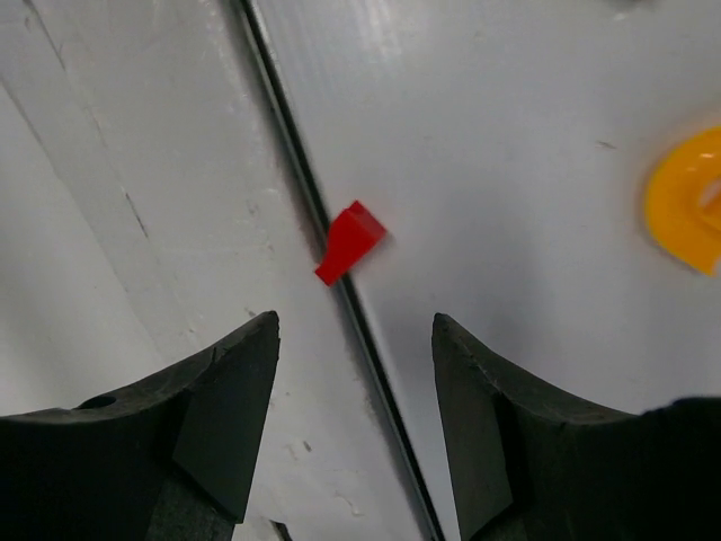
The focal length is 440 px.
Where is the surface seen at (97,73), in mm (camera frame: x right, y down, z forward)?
(-123, -88, 197)

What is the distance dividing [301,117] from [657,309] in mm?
161

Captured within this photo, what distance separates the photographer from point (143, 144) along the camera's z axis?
0.671 feet

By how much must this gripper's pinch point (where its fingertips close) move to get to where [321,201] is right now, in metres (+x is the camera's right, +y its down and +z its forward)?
(-0.016, -0.048, 0.047)

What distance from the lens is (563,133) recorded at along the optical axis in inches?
6.19

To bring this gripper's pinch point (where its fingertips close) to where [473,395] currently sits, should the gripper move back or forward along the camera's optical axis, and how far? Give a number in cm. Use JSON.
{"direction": "back", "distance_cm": 6.2}

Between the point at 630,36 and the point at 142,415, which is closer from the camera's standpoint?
the point at 142,415

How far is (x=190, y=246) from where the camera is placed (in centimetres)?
21.9

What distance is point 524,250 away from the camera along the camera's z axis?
178 millimetres

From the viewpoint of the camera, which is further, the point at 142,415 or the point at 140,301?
the point at 140,301

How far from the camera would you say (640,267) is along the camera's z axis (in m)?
0.167

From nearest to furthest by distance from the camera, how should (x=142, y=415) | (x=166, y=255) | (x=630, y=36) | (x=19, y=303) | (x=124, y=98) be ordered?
(x=142, y=415) → (x=630, y=36) → (x=124, y=98) → (x=166, y=255) → (x=19, y=303)

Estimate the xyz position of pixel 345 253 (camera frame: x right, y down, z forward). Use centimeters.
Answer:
(-1.0, -0.6, 18.5)

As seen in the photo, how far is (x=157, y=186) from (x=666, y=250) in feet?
0.721

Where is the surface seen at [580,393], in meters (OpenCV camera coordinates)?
(0.093, 0.056, 0.194)

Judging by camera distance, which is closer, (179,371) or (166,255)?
(179,371)

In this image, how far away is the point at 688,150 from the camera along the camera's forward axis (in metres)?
0.142

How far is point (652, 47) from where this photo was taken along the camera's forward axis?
0.460ft

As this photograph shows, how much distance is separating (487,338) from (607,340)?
0.159ft

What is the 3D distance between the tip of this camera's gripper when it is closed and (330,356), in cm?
7.9

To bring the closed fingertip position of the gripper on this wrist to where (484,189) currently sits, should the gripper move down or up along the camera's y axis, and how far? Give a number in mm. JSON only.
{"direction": "up", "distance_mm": 49}

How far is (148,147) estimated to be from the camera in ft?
0.671

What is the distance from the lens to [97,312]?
0.273 meters

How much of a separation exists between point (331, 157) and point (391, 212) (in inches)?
1.34

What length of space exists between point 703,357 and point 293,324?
6.95 inches

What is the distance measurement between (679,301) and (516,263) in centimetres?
6.2

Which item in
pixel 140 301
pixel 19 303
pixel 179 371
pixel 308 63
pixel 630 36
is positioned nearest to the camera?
pixel 179 371
